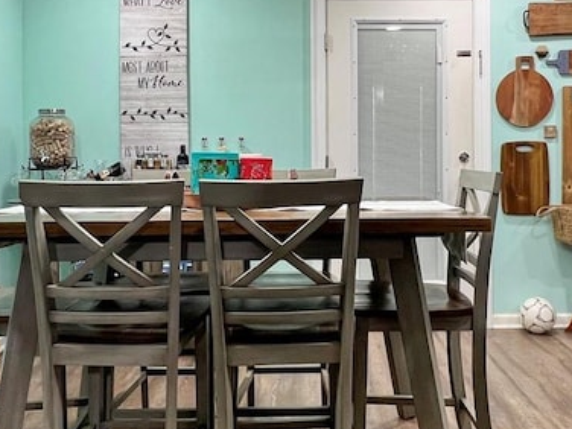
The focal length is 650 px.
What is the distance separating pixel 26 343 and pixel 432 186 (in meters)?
2.85

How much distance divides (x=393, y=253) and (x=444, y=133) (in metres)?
2.45

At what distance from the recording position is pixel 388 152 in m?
4.11

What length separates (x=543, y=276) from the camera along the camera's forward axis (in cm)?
411

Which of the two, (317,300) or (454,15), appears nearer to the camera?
(317,300)

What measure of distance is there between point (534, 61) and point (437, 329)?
270 centimetres

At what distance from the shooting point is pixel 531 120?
4.02m

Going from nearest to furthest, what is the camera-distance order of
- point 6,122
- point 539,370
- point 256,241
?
point 256,241, point 539,370, point 6,122

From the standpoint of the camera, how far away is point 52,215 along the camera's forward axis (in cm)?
160

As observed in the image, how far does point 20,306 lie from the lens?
6.06 ft

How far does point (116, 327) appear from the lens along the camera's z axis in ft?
5.81

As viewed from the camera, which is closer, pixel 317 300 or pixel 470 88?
pixel 317 300

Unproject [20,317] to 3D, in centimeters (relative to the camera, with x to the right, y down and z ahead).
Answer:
(-73, 28, 185)

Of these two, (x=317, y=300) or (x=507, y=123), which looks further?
(x=507, y=123)

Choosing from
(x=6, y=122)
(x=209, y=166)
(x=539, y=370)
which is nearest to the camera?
(x=209, y=166)

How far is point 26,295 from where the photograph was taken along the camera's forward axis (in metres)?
1.85

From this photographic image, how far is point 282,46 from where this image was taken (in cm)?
409

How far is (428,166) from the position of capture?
4103 mm

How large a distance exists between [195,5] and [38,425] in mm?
2585

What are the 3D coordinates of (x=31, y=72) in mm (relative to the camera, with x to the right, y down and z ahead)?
(-1589, -893, 4114)

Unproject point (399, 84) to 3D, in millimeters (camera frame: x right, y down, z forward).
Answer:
(725, -832, 4080)

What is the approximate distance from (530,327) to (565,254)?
1.82ft

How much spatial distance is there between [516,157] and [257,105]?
1679 millimetres
